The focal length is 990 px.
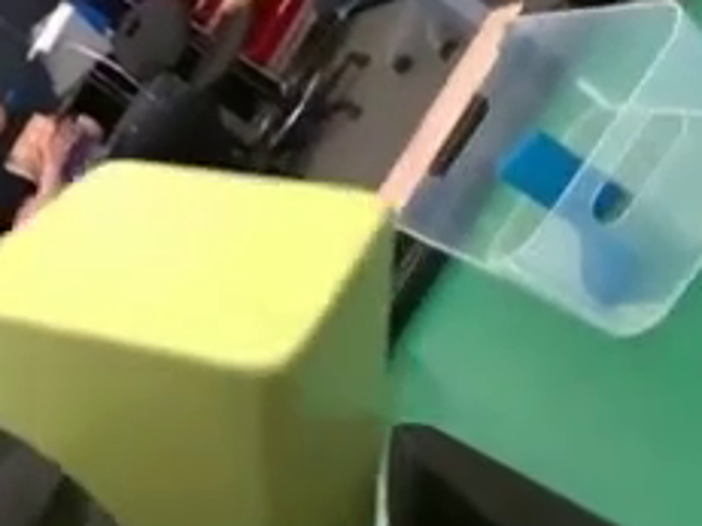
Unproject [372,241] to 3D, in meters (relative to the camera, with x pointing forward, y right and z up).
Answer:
(0.083, 0.001, 0.002)

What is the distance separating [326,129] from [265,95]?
26.2 cm

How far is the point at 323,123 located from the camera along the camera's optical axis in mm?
3828

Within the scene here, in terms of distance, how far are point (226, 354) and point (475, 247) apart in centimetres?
55.8

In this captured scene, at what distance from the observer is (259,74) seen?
372.8 centimetres

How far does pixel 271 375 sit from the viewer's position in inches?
2.67

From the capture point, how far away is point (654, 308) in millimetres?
477

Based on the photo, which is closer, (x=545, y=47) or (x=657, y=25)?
(x=657, y=25)

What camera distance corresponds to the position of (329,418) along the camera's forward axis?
0.255 feet

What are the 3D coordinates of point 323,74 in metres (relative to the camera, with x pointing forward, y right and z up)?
(3.853, -0.125, 0.719)

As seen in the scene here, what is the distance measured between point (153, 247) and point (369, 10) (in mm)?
4063

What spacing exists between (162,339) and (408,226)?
545mm

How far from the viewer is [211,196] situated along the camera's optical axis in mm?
86

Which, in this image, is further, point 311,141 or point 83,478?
point 311,141

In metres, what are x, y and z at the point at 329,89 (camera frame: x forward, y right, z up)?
(3.897, -0.103, 0.668)

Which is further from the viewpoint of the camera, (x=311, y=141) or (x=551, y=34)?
(x=311, y=141)

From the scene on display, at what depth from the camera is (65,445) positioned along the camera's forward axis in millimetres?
75

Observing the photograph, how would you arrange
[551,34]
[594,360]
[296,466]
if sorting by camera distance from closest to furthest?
[296,466] → [594,360] → [551,34]

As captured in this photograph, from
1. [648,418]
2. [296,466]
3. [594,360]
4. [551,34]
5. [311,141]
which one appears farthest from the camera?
[311,141]

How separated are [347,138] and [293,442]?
11.520 ft

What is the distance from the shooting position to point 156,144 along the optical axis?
3.299m

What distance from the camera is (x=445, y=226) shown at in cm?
62.1
